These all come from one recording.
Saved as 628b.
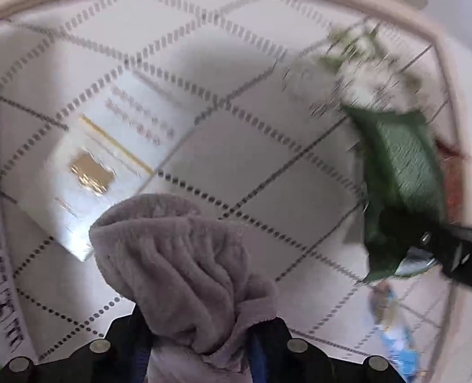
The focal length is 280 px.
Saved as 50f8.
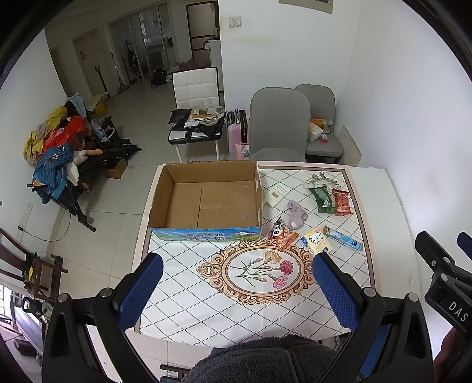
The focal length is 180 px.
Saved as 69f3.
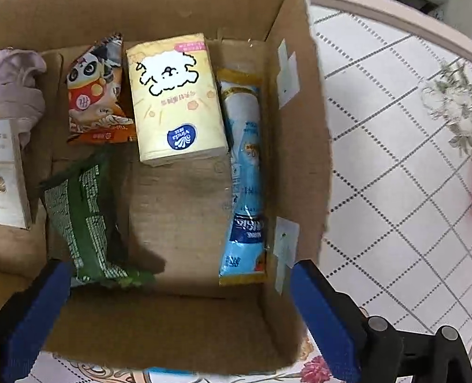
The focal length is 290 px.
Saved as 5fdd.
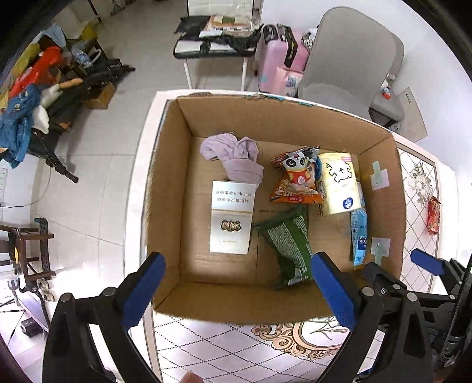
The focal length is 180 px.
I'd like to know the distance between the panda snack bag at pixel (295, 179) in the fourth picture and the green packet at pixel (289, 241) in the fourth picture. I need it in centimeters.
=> 8.8 cm.
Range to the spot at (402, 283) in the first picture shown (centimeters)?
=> 21.4 cm.
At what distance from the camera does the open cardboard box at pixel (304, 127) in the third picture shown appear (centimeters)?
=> 17.9 cm.
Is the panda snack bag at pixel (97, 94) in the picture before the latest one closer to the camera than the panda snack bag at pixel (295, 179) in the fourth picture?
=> Yes.
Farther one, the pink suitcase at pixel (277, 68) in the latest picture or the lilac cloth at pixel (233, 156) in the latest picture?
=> The pink suitcase.
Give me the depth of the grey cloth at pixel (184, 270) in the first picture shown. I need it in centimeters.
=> 8.5 cm.
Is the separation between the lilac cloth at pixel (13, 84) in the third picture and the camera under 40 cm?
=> Yes.
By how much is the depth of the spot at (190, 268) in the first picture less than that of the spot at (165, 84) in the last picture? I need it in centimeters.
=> 105.7 cm.
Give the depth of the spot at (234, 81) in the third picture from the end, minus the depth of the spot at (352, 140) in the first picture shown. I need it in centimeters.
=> 105.5 cm.
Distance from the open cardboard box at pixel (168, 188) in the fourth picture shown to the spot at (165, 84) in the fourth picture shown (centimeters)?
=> 138.7 cm.
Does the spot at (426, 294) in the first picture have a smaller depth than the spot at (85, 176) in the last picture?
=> Yes.
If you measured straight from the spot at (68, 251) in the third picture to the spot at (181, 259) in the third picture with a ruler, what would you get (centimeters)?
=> 11.0 cm.
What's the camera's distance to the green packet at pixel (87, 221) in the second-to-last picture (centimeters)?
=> 19.6 cm.
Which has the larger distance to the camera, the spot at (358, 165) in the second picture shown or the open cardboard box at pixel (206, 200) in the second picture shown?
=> The spot at (358, 165) in the second picture shown.
